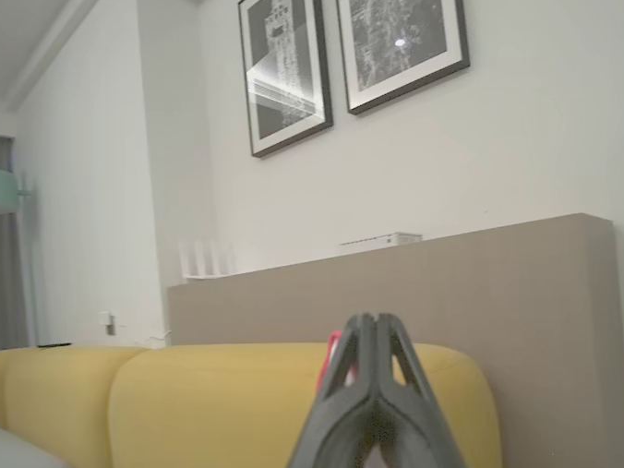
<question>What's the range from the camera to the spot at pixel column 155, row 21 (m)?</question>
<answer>2.01</answer>
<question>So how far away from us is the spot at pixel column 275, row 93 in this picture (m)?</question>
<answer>1.72</answer>
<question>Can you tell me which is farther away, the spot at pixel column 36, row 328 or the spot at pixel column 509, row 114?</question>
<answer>spot at pixel column 36, row 328</answer>
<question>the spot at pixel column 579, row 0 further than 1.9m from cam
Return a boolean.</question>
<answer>False</answer>
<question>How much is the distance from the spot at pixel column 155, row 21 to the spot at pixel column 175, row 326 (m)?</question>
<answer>1.24</answer>
